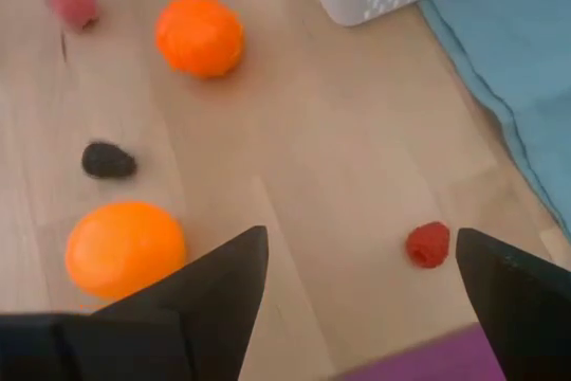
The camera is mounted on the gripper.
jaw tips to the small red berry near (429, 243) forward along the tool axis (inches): 2.7
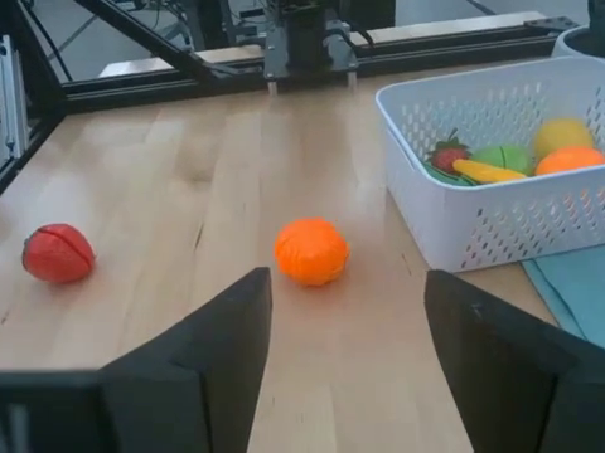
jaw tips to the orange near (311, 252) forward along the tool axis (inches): 6.4
